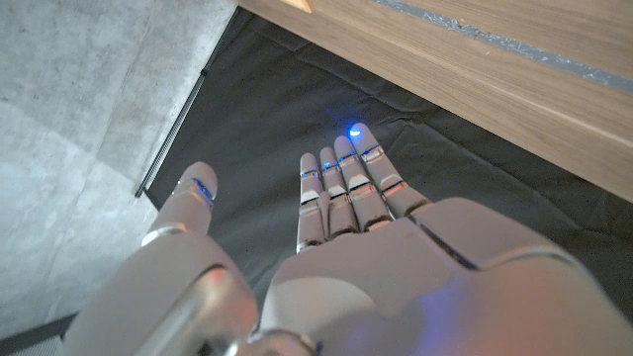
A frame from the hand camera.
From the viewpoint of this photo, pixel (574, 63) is 24.7 cm away.
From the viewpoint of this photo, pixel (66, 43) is 60.9 cm away.
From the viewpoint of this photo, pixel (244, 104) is 77.7 cm away.
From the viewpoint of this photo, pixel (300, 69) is 69.3 cm away.
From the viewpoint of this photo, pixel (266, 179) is 72.1 cm away.
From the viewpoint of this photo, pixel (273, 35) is 74.2 cm away.
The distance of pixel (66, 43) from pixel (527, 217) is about 121.6 cm.
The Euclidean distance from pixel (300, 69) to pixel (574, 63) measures 59.2 cm.
